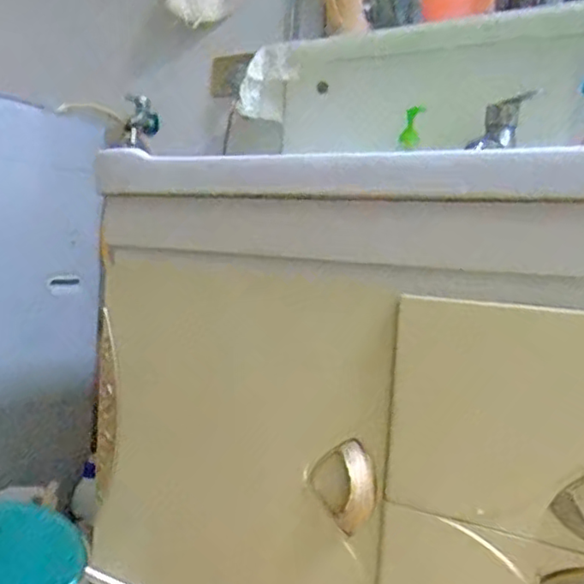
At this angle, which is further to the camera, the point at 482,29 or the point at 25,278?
the point at 25,278

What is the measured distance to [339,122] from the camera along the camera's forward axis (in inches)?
44.77

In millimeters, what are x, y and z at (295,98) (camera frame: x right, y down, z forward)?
(7, -356, 1163)

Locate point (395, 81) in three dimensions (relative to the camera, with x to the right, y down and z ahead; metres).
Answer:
(0.169, -0.344, 1.042)

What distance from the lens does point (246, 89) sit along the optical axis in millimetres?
1059

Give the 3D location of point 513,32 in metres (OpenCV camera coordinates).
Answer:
(0.297, -0.348, 0.863)

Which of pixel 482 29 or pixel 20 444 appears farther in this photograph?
pixel 20 444

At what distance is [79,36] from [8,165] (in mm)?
402

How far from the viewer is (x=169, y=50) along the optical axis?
4.237 ft

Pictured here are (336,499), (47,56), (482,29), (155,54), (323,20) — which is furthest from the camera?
(47,56)

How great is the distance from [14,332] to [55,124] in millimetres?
422

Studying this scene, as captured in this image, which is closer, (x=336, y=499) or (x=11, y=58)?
(x=336, y=499)

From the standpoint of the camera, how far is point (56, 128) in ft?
4.05

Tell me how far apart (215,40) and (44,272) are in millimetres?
562

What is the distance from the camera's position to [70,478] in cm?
115.8

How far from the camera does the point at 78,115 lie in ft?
4.24

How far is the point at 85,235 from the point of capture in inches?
48.37

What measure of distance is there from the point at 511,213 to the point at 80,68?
122.2cm

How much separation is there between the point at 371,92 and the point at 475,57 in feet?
0.62

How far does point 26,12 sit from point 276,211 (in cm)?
117.6

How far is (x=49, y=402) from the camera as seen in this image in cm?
118.2

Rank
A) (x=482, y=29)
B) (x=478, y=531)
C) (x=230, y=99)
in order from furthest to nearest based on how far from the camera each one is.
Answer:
1. (x=230, y=99)
2. (x=482, y=29)
3. (x=478, y=531)

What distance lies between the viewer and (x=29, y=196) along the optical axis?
1219 mm
